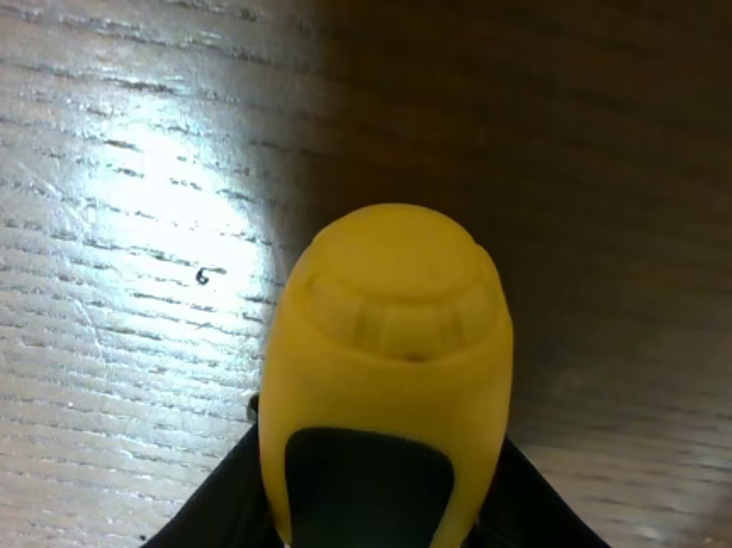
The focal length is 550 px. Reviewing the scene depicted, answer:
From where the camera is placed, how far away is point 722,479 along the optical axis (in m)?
0.11

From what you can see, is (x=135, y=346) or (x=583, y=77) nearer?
(x=583, y=77)

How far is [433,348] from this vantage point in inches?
2.50

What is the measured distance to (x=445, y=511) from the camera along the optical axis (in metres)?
0.07

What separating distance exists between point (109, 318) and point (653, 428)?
0.09 meters

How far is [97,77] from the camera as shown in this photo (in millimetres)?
66

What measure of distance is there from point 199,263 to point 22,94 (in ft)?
0.10

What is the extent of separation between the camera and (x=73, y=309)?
0.282 ft

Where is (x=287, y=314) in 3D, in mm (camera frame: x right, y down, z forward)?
(-10, 5, 68)

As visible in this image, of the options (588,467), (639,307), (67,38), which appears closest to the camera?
(67,38)

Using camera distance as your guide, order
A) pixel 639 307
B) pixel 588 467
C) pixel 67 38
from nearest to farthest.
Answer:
1. pixel 67 38
2. pixel 639 307
3. pixel 588 467

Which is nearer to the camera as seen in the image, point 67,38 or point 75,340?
point 67,38

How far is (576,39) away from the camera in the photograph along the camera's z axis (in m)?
0.06

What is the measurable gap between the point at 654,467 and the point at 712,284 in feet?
0.14

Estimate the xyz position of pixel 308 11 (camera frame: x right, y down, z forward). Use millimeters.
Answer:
(-7, -30, 62)

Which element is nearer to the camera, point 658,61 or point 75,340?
point 658,61

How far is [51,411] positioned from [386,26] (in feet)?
0.29

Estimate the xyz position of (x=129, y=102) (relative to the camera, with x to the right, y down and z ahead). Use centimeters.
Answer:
(-2.9, -2.1, 6.8)

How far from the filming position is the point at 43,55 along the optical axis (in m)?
0.07

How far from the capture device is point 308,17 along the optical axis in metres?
0.06

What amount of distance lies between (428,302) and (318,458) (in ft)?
0.07

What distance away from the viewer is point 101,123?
69mm
